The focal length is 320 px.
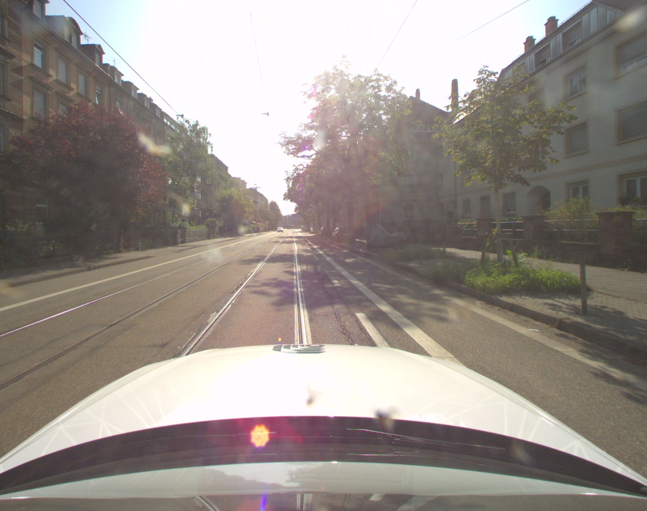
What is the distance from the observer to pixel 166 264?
516 inches

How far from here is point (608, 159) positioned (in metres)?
16.1

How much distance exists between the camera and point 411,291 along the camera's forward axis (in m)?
7.76

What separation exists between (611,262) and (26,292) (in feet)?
52.6

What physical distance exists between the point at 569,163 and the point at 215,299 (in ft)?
66.4

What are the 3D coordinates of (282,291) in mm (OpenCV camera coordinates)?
(-1011, 824, 7444)

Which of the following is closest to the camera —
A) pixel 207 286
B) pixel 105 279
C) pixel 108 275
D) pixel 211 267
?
pixel 207 286

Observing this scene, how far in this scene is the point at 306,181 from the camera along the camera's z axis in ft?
144

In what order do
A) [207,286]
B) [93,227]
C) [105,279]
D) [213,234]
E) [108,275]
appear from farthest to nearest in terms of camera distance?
[213,234], [93,227], [108,275], [105,279], [207,286]

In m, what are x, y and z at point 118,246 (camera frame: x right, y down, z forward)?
(-12.80, -0.55, 18.54)

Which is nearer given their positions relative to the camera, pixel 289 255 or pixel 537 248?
pixel 537 248

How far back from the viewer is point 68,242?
569 inches

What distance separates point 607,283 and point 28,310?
479 inches

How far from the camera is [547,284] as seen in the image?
7.11m

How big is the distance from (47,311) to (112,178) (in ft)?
39.5

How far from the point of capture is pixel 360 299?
6.78m

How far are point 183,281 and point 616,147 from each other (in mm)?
19688

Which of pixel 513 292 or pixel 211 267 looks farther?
pixel 211 267

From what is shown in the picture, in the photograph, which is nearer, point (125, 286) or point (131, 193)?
point (125, 286)

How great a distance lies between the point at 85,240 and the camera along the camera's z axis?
15482 mm

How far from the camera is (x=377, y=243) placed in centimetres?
1754

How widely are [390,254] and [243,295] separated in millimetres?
8271

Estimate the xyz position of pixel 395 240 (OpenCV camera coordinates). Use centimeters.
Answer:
(362, -83, 1678)
